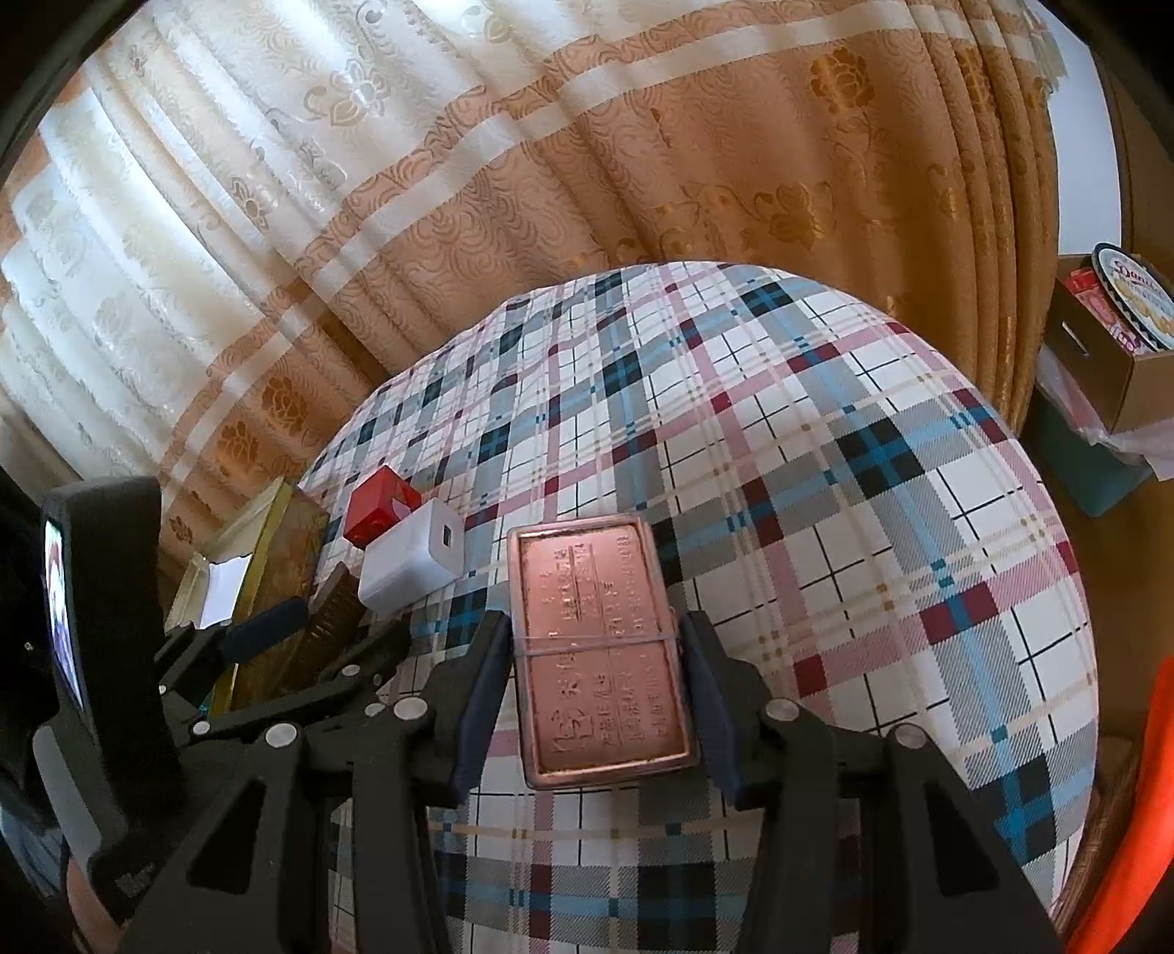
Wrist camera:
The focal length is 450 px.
If you kept only the pixel columns with index below width / 2, would the brown bar still be visible?
yes
Which way should the camera turn, left or right, for the brown bar to leave the frame before whatever is at the centre of the current view does?
right
